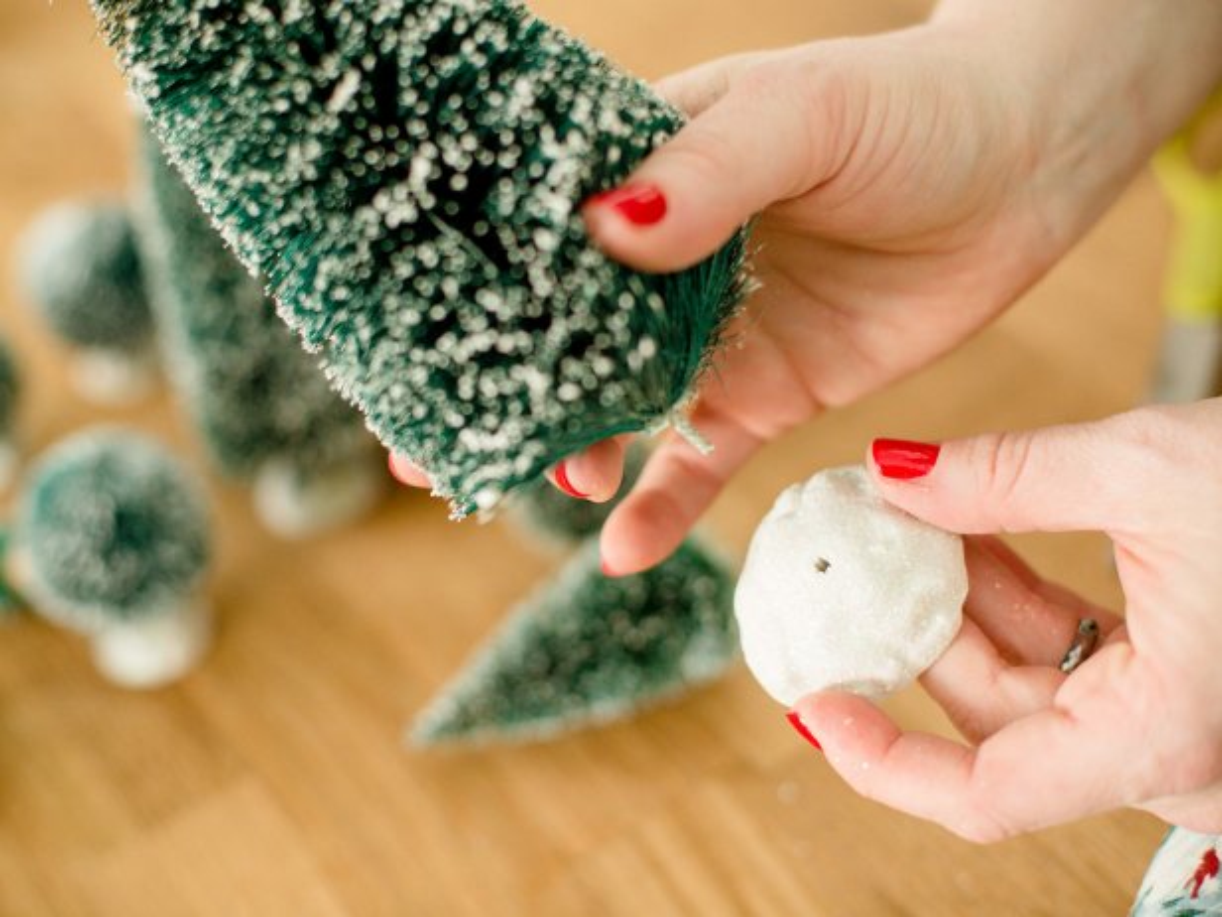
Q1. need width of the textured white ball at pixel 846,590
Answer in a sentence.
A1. The estimated width of the textured white ball at pixel 846,590 is 2 inches.

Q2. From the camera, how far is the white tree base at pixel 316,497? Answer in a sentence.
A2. The white tree base at pixel 316,497 has a depth from the camera of 25 inches.

